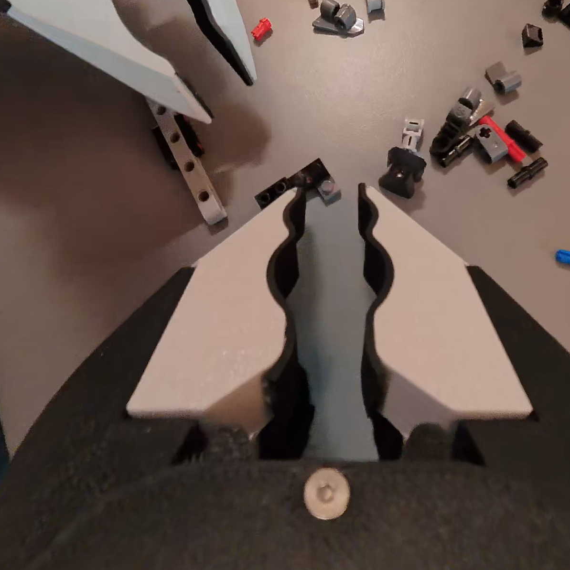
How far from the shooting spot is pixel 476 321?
0.253 ft

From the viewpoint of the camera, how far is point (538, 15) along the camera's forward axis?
0.465 feet

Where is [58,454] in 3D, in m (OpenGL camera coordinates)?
(-0.032, -0.024, -0.066)

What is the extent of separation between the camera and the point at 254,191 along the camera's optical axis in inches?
6.68

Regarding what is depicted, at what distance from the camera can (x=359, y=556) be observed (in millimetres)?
49

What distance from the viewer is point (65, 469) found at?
6.4 cm

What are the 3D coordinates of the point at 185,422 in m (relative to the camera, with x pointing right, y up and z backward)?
(-0.015, -0.021, -0.068)

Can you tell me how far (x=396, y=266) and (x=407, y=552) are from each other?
0.187ft

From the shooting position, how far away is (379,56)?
0.520ft

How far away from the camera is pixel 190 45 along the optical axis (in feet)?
0.597

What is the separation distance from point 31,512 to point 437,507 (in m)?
0.053

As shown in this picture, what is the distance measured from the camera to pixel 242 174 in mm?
171

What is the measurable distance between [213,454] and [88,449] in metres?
0.019

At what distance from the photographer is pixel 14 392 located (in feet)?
0.620

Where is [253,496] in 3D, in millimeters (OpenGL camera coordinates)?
(-3, -26, -55)
